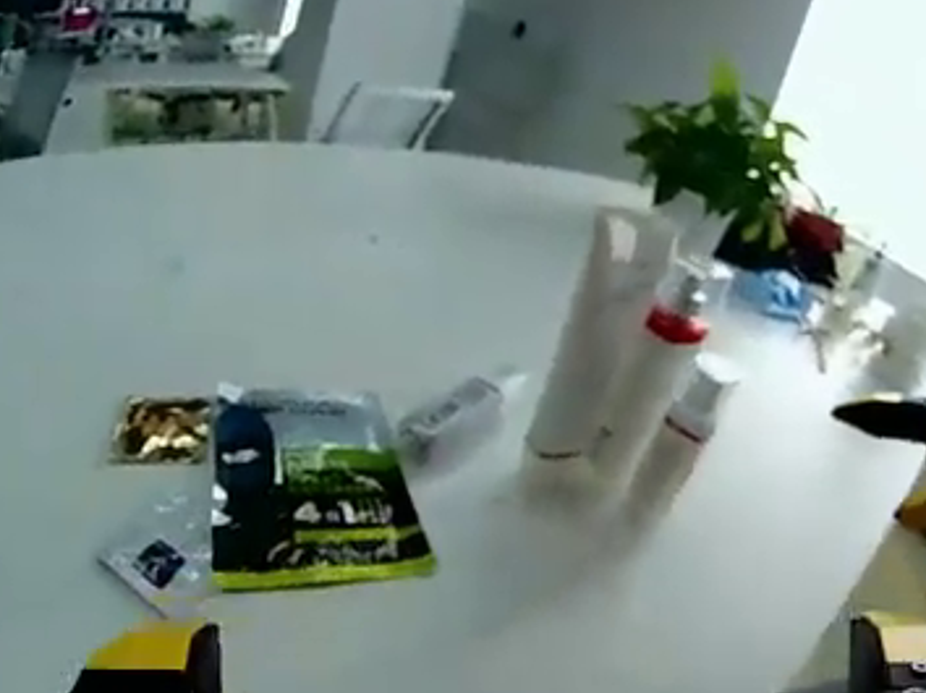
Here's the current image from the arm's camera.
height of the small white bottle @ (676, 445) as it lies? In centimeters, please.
11.9 cm
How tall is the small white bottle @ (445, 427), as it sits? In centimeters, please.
2.8 cm
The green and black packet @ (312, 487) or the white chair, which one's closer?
the green and black packet
